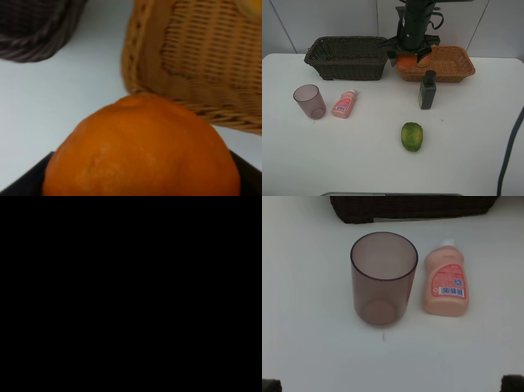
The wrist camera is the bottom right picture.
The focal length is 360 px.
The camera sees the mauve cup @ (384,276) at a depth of 370 mm.
